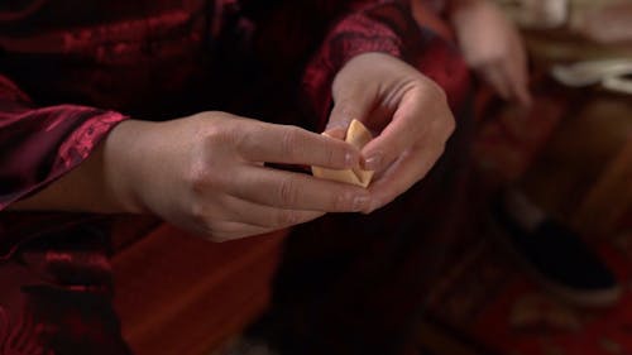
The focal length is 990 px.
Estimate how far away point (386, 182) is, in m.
0.856
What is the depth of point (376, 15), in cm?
100.4
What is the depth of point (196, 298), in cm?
99.2
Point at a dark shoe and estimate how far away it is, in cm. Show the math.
Pixel: (559, 260)
Edges: (494, 212), (616, 301)
Span in the image = sqrt((616 - 494)^2 + (301 - 212)^2) = 151 px
True span: about 22.0 cm
Depth = focal length * true span / span in the image = 990 * 22.0 / 151 = 144.2 cm
